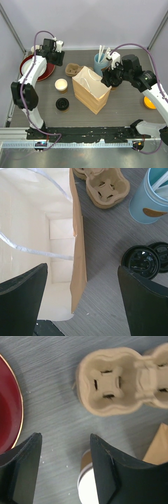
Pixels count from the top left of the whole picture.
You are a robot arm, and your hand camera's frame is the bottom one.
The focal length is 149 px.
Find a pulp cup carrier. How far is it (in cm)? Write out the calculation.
Position in the image: (129, 383)
Endpoints: (130, 348), (136, 409)
Apparent span = sqrt((136 - 130)**2 + (409 - 348)**2) = 61 px
Actual span ~ 9.6 cm
Distance = focal length * actual span / apparent span = 149 * 9.6 / 61 = 23.4 cm
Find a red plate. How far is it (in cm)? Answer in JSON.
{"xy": [4, 398], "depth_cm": 30.8}
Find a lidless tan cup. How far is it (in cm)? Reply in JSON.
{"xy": [89, 487], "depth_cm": 23.8}
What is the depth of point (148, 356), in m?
0.227
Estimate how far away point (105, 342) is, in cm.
29.3
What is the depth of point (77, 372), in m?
0.245
